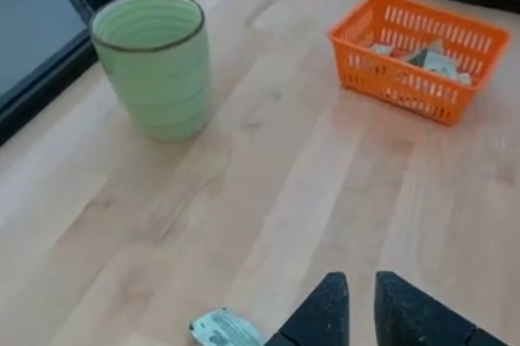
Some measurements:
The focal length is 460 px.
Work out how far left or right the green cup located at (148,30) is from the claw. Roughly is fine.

left by 15 cm

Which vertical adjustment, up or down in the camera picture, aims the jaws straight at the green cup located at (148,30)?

up

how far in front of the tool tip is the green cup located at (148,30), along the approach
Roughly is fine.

31 cm

